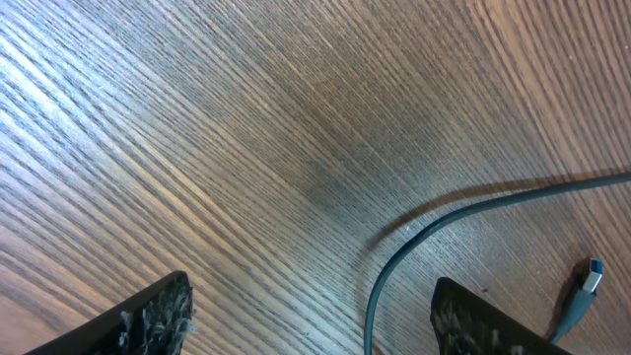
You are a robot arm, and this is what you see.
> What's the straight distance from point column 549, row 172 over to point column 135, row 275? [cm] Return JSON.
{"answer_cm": 20}
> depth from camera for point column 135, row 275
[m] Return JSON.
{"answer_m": 0.15}
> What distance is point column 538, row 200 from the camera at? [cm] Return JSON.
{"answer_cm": 15}
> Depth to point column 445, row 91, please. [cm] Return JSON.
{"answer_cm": 12}
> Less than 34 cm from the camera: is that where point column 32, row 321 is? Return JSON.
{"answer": true}
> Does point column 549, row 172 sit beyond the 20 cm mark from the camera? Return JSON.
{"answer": false}
